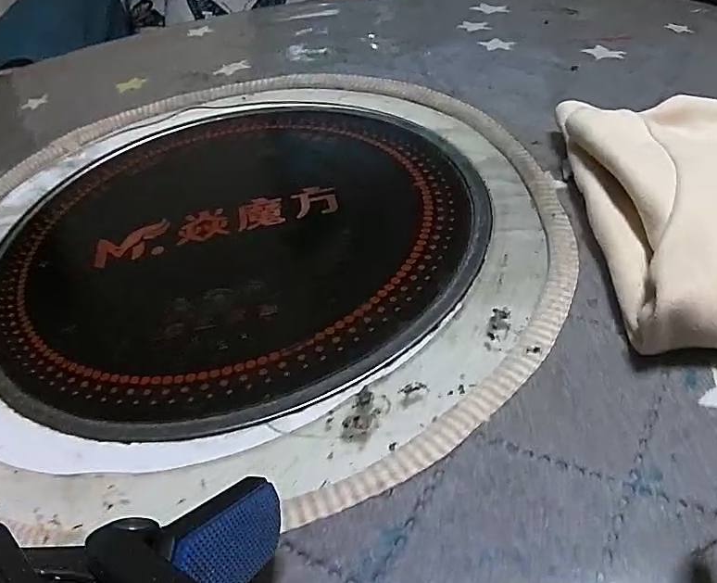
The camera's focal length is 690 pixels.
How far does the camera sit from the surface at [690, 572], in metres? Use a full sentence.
The surface at [690, 572] sits 0.147m from the camera.
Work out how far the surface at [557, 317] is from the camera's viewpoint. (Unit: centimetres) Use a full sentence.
The z-distance from the camera to the surface at [557, 317] is 22.7cm.
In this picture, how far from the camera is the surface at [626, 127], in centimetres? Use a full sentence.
The estimated depth of the surface at [626, 127] from the camera is 27.3cm.
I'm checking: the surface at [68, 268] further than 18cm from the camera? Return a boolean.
true
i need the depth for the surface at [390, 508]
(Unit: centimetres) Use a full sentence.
The z-distance from the camera to the surface at [390, 508] is 17.7cm.
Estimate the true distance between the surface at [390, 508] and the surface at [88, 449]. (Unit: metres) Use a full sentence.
The surface at [390, 508] and the surface at [88, 449] sit about 0.102m from each other.
